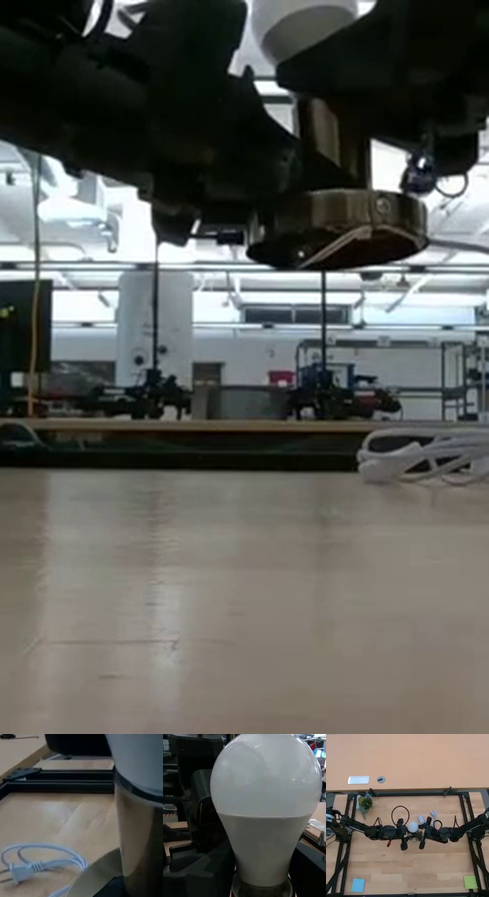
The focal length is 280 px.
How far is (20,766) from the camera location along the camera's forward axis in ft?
2.546

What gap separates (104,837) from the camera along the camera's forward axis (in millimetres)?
419

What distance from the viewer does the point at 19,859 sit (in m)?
0.413

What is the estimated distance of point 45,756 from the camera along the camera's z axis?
0.873 metres

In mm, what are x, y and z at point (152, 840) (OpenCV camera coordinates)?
(18, 6, 70)

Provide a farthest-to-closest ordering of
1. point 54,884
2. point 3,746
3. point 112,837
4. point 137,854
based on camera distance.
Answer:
point 3,746, point 112,837, point 54,884, point 137,854

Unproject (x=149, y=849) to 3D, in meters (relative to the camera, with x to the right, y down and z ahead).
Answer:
(0.018, 0.009, 0.072)

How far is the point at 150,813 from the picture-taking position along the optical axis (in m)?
0.067

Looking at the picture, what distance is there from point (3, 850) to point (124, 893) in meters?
0.373

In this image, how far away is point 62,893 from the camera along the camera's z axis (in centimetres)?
33.6

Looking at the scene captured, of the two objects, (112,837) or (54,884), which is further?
(112,837)

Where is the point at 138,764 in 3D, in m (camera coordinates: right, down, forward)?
(0.014, -0.013, 0.067)

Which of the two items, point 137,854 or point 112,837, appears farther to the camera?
point 112,837

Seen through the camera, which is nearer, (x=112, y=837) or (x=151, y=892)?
(x=151, y=892)

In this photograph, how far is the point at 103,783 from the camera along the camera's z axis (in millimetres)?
544

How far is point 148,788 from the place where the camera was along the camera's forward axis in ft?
0.224

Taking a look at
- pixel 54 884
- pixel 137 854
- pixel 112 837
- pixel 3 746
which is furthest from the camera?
pixel 3 746

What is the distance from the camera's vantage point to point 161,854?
0.070 meters

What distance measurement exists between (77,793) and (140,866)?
494 millimetres

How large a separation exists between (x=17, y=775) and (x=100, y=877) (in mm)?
558

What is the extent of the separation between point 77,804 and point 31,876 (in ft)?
0.612

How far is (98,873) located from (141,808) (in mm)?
50

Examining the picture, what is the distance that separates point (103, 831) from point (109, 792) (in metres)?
0.127
